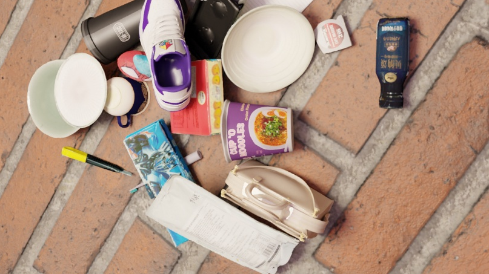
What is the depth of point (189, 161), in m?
1.166
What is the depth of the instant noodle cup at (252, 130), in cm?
103.7
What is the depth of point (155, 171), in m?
1.075
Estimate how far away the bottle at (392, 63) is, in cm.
96.9
